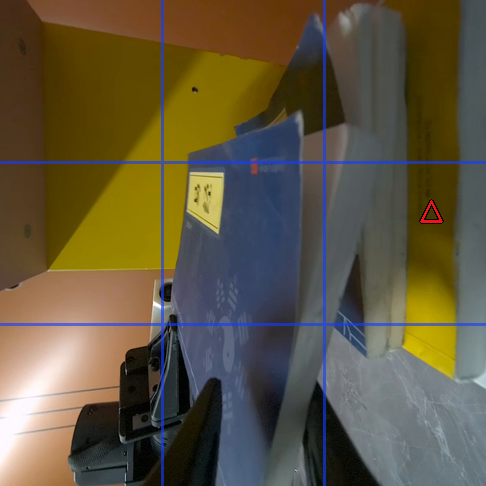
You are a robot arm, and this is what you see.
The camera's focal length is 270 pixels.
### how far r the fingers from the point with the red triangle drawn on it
About 9.0 cm

